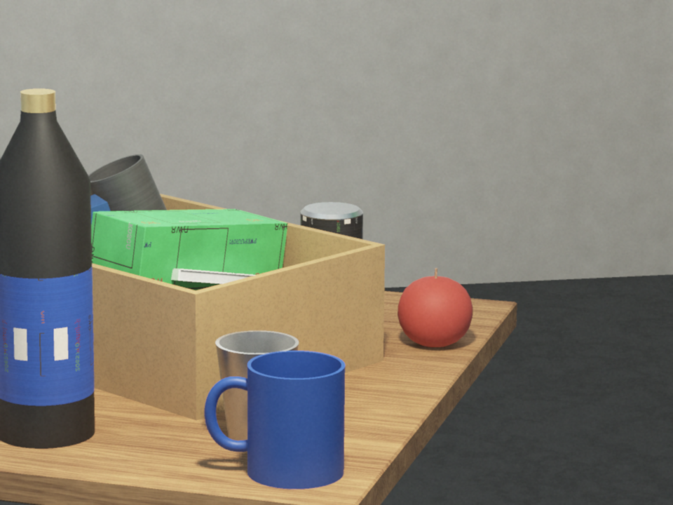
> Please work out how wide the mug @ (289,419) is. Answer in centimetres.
12 cm.
